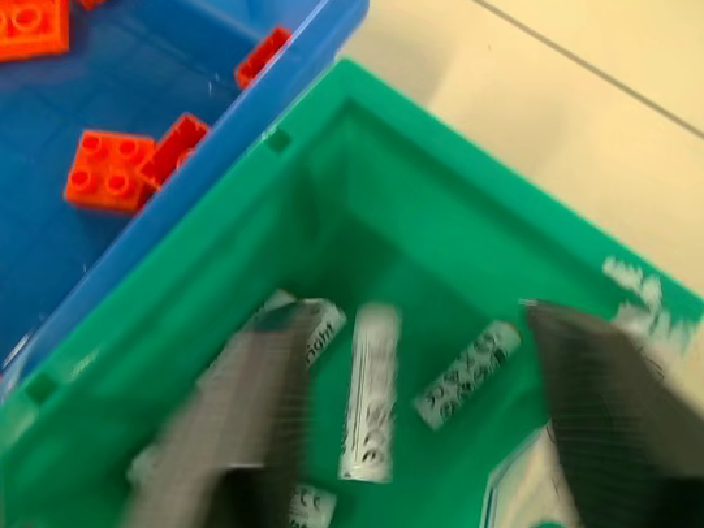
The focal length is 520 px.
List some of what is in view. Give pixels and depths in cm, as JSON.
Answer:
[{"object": "batteries", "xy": [371, 393], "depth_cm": 16.7}]

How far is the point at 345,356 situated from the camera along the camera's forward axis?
0.650ft

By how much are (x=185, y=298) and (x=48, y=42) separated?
16.2 centimetres

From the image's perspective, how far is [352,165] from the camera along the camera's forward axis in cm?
17.9

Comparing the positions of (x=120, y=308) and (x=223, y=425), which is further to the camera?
(x=120, y=308)

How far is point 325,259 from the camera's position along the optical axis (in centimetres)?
20.8

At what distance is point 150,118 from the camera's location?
225mm

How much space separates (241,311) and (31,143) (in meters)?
0.13

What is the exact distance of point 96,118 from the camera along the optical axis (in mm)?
223

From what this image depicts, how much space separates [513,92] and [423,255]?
4.08 inches

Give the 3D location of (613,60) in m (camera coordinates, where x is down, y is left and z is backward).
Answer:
(-0.103, -0.132, -0.261)

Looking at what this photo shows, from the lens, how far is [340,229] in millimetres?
210

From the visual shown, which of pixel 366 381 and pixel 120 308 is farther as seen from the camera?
pixel 366 381

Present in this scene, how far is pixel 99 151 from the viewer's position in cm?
20.5

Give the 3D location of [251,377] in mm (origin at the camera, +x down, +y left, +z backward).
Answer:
(16, 14, -70)

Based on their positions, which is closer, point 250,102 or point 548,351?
point 548,351

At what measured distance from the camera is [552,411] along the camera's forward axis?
0.287ft
